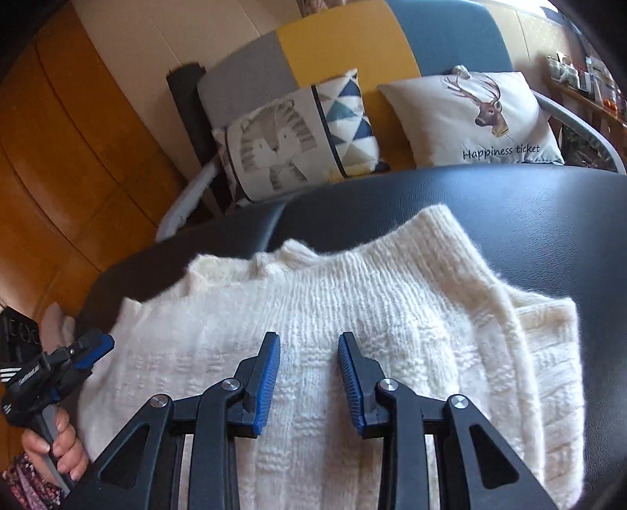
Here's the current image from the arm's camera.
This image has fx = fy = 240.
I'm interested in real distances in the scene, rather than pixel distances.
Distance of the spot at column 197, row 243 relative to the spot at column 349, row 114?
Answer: My estimate is 502 mm.
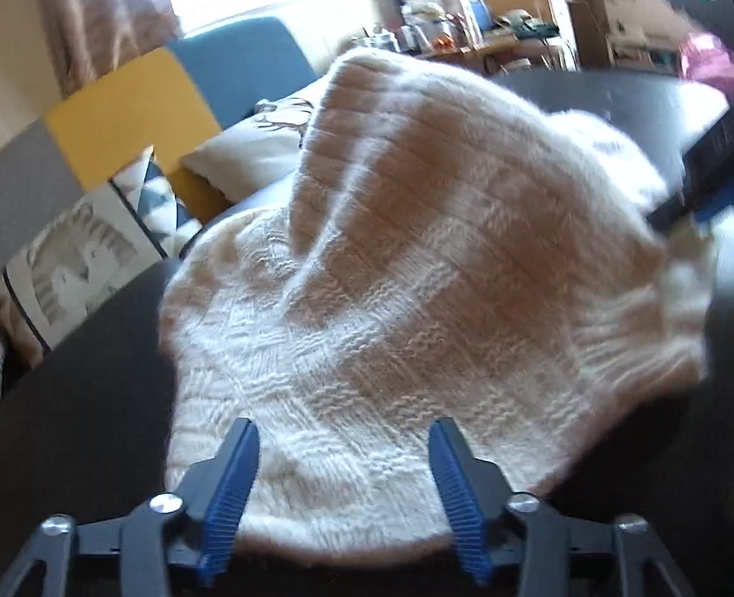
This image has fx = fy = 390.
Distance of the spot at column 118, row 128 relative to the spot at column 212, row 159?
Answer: My estimate is 267 mm.
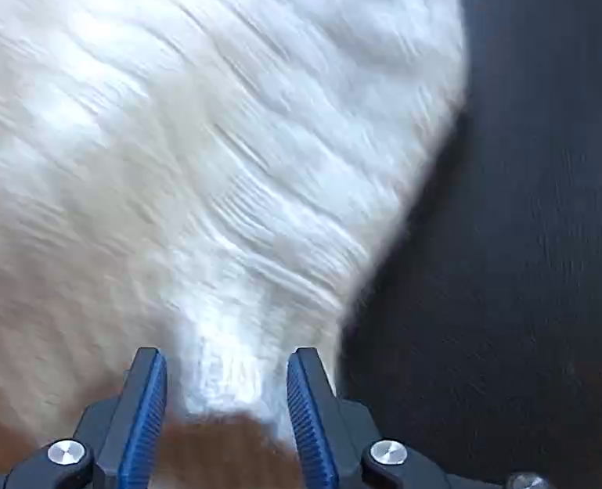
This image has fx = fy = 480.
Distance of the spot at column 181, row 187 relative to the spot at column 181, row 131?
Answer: My estimate is 18 mm.
